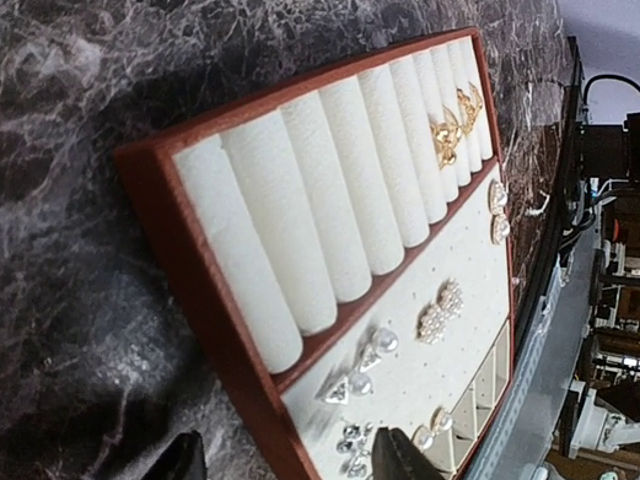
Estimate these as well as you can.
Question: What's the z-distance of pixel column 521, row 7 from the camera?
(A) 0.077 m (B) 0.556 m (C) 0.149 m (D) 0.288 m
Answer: (D) 0.288 m

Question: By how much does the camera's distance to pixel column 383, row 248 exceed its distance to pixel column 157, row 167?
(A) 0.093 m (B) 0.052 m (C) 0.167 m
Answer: (B) 0.052 m

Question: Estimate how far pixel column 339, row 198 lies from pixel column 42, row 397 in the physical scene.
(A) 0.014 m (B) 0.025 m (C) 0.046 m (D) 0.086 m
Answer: (D) 0.086 m

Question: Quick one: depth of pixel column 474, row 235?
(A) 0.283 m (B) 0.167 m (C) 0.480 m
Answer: (B) 0.167 m

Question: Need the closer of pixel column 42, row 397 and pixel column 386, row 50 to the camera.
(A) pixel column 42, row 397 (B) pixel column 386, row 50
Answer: (A) pixel column 42, row 397

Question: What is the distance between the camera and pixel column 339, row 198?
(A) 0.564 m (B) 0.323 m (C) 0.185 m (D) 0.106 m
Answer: (D) 0.106 m

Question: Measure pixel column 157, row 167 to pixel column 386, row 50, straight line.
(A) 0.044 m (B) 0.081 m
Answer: (B) 0.081 m

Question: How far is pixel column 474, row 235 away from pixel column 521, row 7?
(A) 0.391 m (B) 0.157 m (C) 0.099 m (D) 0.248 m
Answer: (D) 0.248 m

